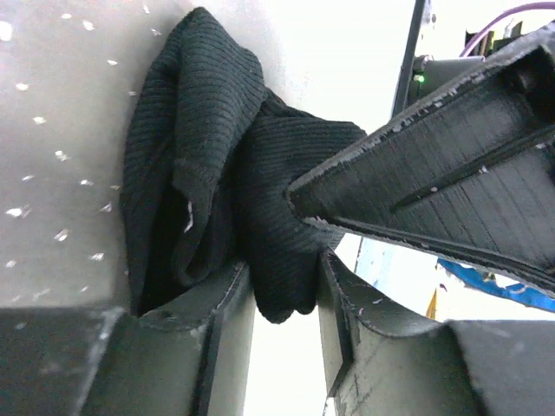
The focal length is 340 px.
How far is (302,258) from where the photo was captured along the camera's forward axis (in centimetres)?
12.1

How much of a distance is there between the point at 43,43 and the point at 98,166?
29 millimetres

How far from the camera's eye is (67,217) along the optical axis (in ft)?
0.273

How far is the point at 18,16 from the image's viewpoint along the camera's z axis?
2.72 inches

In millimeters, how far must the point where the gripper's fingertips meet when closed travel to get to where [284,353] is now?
86

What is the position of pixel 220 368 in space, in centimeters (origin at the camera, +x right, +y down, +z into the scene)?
(-1.3, 3.3, 6.9)

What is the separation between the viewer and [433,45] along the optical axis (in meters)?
0.408

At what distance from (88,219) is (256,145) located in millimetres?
54

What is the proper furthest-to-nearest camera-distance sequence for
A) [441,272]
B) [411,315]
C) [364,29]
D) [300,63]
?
[441,272] → [364,29] → [300,63] → [411,315]

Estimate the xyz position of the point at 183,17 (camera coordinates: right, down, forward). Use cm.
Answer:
(-3.0, -5.9, 10.3)

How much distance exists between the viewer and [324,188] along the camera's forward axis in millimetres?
110

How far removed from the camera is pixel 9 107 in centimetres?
7.0

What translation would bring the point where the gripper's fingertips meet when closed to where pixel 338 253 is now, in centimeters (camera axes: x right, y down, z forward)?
(4.1, 1.5, 10.5)

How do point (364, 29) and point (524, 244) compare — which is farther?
point (364, 29)

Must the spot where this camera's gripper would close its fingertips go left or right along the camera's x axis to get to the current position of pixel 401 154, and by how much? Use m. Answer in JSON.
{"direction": "right", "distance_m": 0.035}

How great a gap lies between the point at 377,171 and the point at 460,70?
0.269 meters

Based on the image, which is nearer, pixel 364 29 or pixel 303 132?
pixel 303 132

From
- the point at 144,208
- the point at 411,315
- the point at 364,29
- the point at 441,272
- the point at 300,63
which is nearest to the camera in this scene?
the point at 411,315

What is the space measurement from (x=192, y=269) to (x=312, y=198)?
45 mm

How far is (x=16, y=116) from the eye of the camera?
0.233 feet

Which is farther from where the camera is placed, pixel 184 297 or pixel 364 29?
pixel 364 29

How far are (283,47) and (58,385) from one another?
15.3 centimetres

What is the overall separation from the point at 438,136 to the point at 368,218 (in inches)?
1.24

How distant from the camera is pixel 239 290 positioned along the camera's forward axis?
0.314 ft

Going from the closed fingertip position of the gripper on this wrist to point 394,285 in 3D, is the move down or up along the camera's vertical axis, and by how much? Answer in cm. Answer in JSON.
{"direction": "down", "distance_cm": 7.7}

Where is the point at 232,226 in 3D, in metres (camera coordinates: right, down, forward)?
(-0.017, 0.006, 0.120)

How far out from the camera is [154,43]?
9.6 centimetres
